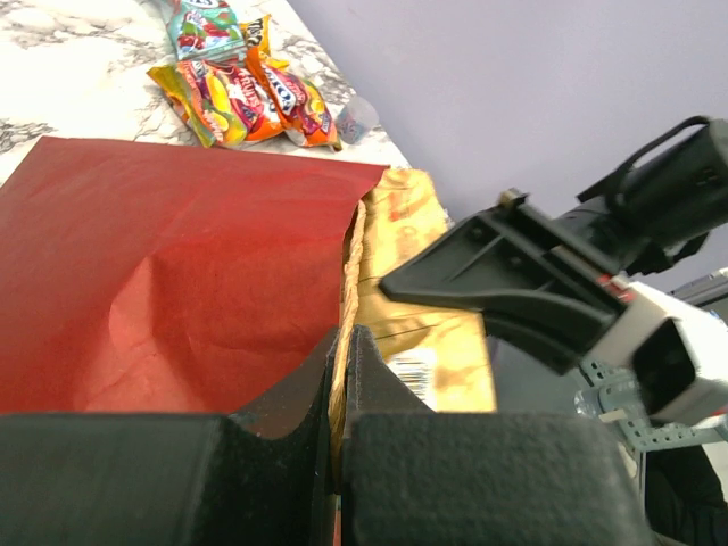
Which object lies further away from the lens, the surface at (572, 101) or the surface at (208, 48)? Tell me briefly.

That would be the surface at (572, 101).

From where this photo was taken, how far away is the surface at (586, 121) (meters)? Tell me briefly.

I'd say 0.722 m.

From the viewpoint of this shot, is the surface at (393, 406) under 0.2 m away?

yes

